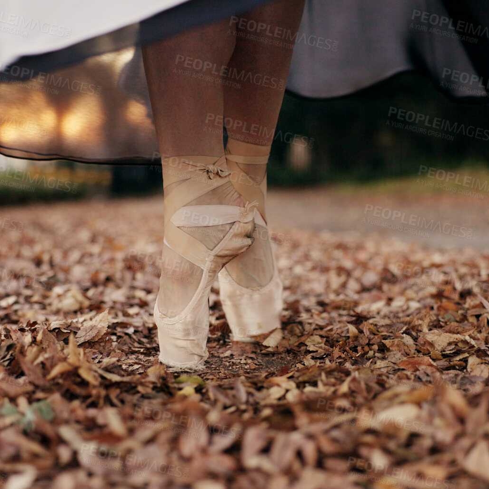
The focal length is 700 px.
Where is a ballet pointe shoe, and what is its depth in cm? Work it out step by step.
Location: (198, 249)
Endpoints: (184, 369), (209, 158)
Span in the image = √((209 - 184)² + (369 - 158)²) = 212 px
Physical span ≈ 27.0 cm
Depth = focal length × physical span / span in the image = 700 × 27.0 / 212 = 89.2 cm
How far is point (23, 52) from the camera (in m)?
0.744
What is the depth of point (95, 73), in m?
1.221
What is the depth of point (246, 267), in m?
1.019
